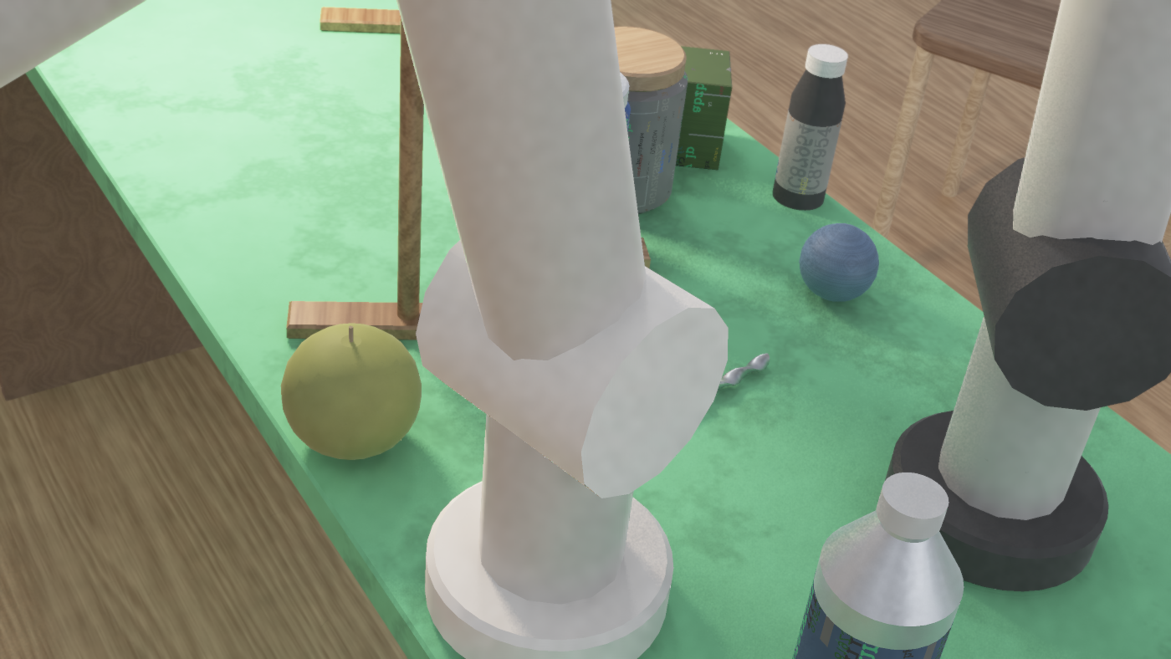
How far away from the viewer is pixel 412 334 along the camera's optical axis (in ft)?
3.15

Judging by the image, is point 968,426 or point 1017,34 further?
point 1017,34

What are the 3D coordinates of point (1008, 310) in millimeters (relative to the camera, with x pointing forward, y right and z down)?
(721, 213, -9)

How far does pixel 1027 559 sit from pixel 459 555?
320 mm

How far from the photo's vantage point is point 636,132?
106.2 cm

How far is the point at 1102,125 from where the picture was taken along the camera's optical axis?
67.7cm

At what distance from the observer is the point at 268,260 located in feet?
3.36

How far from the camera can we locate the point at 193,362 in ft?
6.70

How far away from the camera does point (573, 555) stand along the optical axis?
72.4 centimetres

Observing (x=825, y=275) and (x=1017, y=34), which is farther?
(x=1017, y=34)

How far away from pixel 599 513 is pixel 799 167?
0.49 metres

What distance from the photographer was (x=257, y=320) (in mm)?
968

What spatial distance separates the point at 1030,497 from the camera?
32.12 inches

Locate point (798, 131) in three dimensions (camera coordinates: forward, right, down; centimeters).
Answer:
(110.6, 16.4, -15.3)

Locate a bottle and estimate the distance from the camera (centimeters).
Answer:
[811, 130], 110.0 centimeters

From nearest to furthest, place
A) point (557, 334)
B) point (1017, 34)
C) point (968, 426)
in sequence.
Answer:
1. point (557, 334)
2. point (968, 426)
3. point (1017, 34)

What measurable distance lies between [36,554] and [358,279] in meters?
0.93
